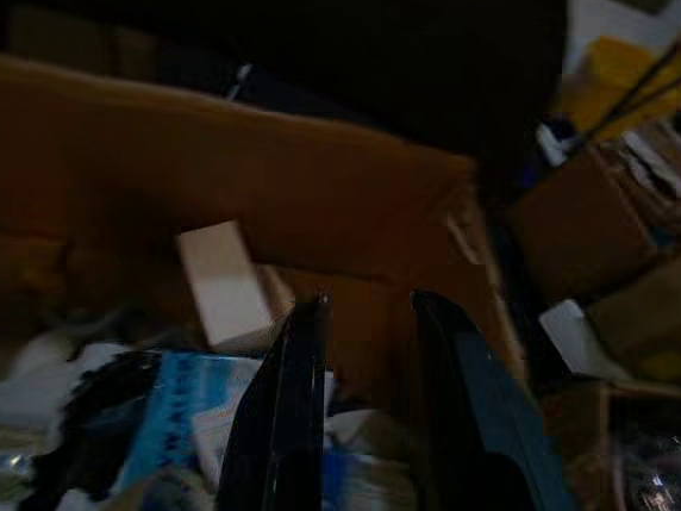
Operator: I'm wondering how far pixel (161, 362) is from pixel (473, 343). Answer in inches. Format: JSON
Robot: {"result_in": 10}
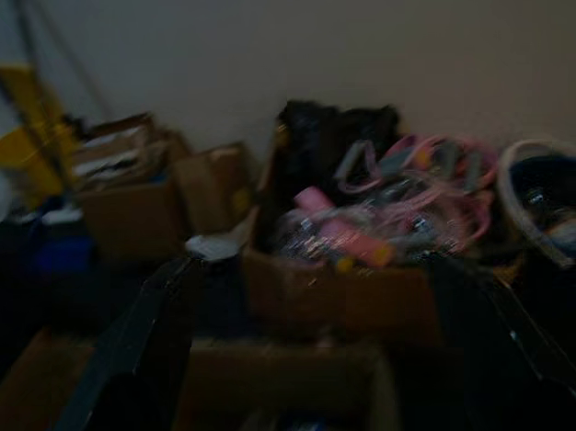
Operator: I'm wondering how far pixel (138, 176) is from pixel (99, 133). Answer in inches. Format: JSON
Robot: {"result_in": 8}
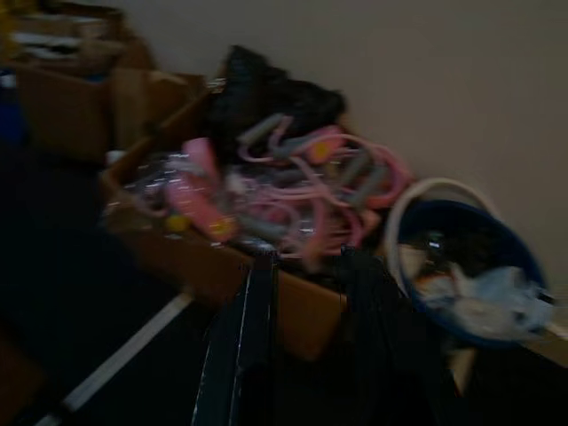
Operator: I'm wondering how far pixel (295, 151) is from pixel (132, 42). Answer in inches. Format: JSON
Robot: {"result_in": 26}
